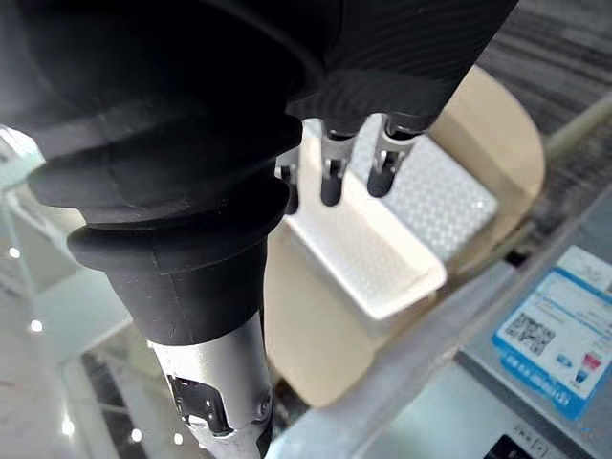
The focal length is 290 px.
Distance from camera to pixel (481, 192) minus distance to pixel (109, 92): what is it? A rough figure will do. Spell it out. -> three hundred eighteen millimetres
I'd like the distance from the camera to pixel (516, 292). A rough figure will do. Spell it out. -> two hundred twenty-two millimetres
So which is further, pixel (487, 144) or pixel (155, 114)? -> pixel (487, 144)
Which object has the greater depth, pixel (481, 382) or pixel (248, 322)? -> pixel (481, 382)
